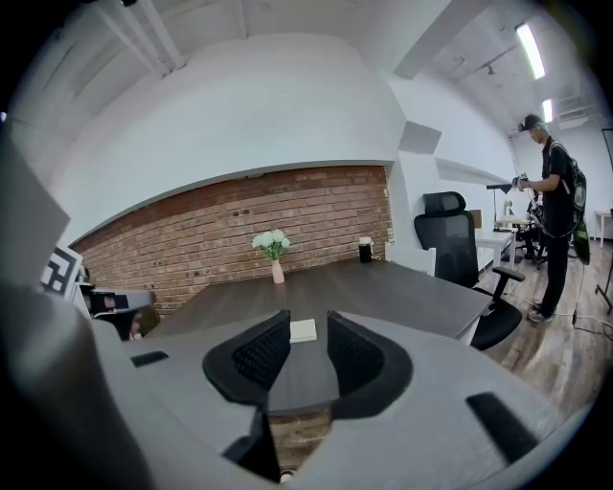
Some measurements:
<question>Is the gap between the camera and the case located at (303, 330) smaller than 20 cm? Return a boolean.</question>
<answer>false</answer>
<question>Is the gap between the camera and point (428, 324) smaller than 20 cm? Return a boolean.</question>
<answer>false</answer>
<question>Is the gap between the camera and point (234, 129) smaller than 30 cm? Return a boolean.</question>
<answer>false</answer>
<question>Is the gap between the camera and point (440, 233) smaller than 51 cm? Return a boolean.</question>
<answer>false</answer>
<question>Is the gap between the camera and point (243, 209) smaller than 200 cm? Return a boolean.</question>
<answer>true</answer>
<question>Is the gap between the camera and point (244, 208) smaller than 40 cm? Return a boolean.</question>
<answer>false</answer>
